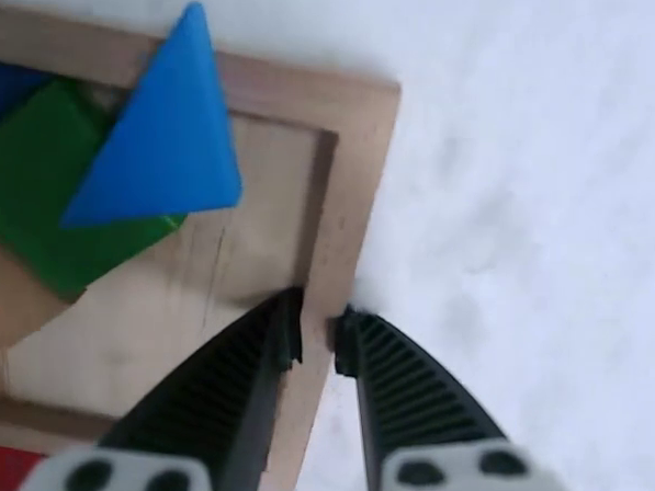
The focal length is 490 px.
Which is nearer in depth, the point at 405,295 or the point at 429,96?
Of the point at 405,295 and the point at 429,96, nearest the camera position is the point at 429,96.
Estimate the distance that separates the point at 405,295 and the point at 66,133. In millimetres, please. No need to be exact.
Taking depth into account, the point at 405,295 and the point at 66,133 are 76 mm apart.
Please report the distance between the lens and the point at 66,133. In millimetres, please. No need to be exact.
The z-distance from the camera to the point at 66,133 is 92 mm.
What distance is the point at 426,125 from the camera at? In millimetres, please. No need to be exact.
The point at 426,125 appears at a camera distance of 88 mm.
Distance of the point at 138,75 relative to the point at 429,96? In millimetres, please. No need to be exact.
The point at 138,75 lies at a distance from the point at 429,96 of about 51 mm.
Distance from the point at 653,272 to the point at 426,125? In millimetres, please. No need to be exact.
The segment joining the point at 426,125 and the point at 653,272 has a length of 59 mm.
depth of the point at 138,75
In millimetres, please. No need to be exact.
The estimated depth of the point at 138,75 from the camera is 87 mm.
